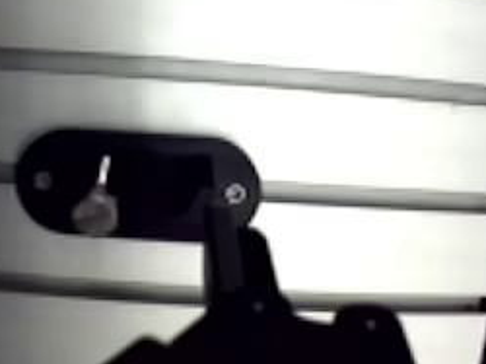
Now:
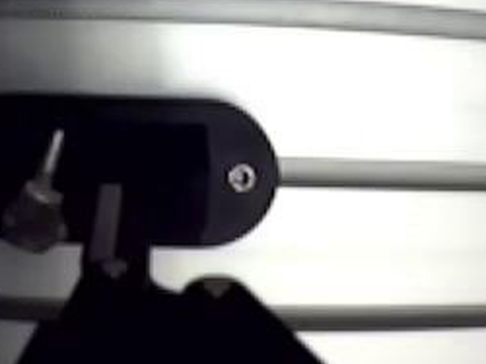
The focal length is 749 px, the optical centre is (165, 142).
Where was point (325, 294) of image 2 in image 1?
[296, 281]
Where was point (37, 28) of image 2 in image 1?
[91, 81]
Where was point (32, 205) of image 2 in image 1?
[95, 204]
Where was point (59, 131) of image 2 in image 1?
[107, 156]
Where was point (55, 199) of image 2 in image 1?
[110, 201]
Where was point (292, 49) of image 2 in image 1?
[273, 103]
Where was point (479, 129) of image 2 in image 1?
[409, 164]
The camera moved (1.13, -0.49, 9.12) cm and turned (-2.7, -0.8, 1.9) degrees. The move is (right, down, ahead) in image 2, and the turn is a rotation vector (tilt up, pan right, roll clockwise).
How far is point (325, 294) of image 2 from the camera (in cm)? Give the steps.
Match in image 1: (296, 281)
Lens distortion: too large to triangulate
Depth by eye ~ 23.9 cm
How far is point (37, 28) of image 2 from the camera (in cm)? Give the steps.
Match in image 1: (91, 81)
Lens distortion: small
Corrected for the turn = (91, 81) rotated by (2.7, 0.8, -1.9) degrees = (99, 48)
Parallax in x = 99 - 37 = 62 px
Pixels from centre = 99 - 165 = -66 px
Depth = (focal length * move right - pixels from centre * move ahead) / parallax = (749 * 1.13 - (-66) * 9.12) / 62 = (846.37 - (-601.92)) / 62 = 1448.29 / 62 = 23.4 cm
